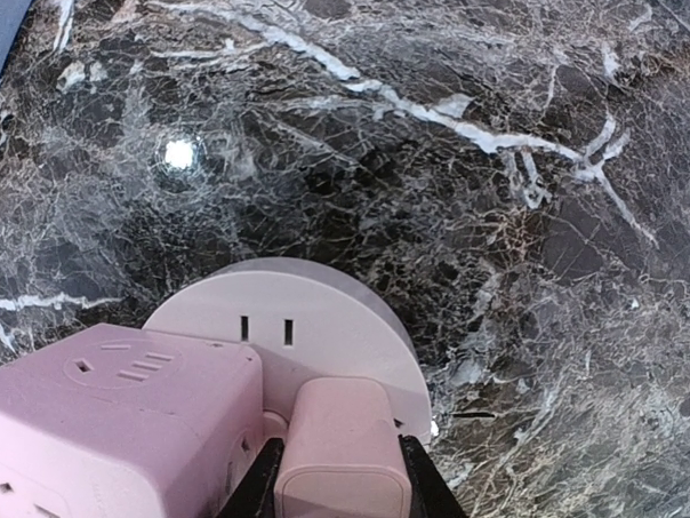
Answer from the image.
camera to the pink plug @ x=336, y=449 longer than camera to the surface at x=450, y=228? (Y/N)
N
Work out how far the surface at x=459, y=307 is from the camera's viewpoint. (in cm)
13.4 cm
How far is the surface at x=674, y=279 from me, looking through this camera (cm)?
13.0 cm
From this vantage point, how far off is the surface at x=530, y=94 (cm)?
12.3 cm
Is the surface at x=109, y=240 nearer than 8.2 cm to the camera or not? (Y/N)
N
closer one? the surface at x=144, y=379 / the surface at x=402, y=160
the surface at x=144, y=379
